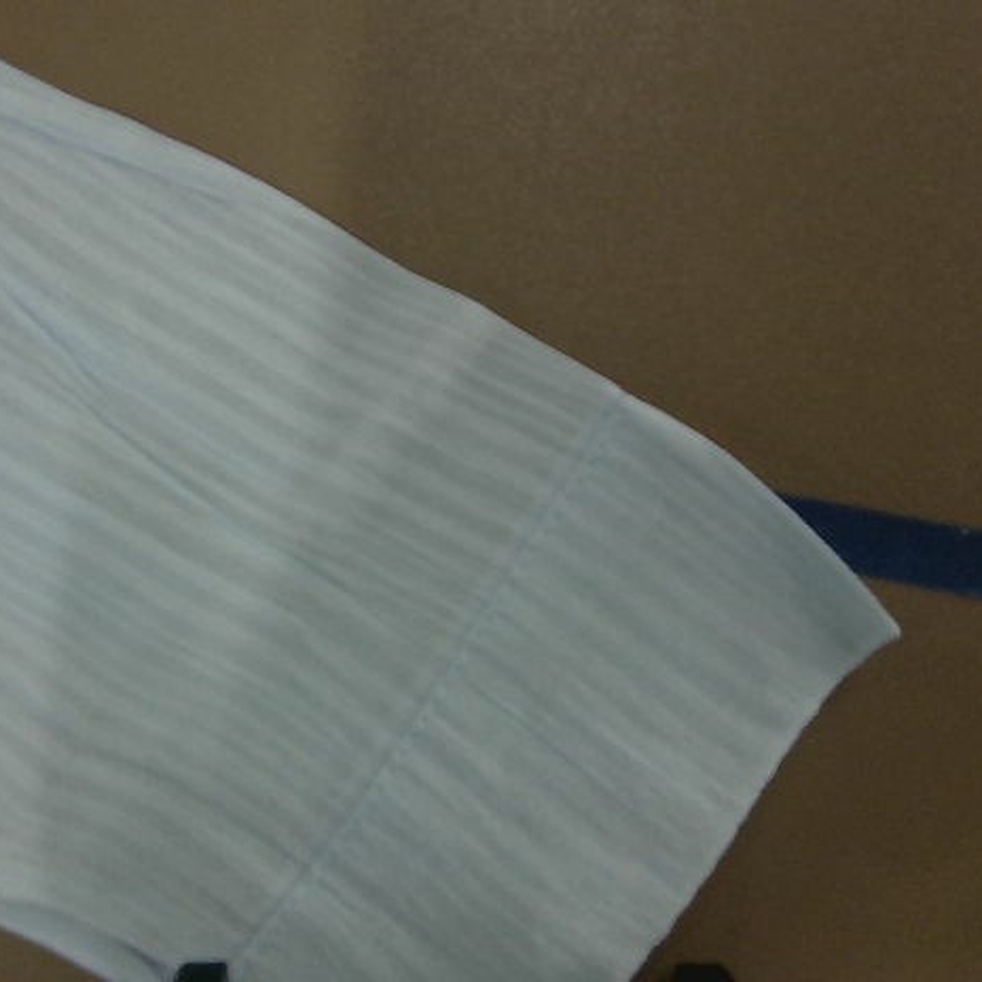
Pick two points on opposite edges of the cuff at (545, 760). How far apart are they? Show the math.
True size ≈ 5.0 cm
Edge pixels: (436, 684), (707, 873)
Size in pixels = sqrt((707 - 436)^2 + (873 - 684)^2) = 330 px
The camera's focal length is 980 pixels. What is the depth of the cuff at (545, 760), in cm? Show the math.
Distance = focal length * true size / size in pixels = 980 * 5.0 / 330 = 14.8 cm
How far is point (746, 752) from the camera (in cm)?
14.8
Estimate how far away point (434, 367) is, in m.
0.151
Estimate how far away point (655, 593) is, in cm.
14.9
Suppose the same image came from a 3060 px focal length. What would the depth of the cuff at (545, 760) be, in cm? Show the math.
Distance = focal length * true size / size in pixels = 3060 * 5.0 / 330 = 46.4 cm
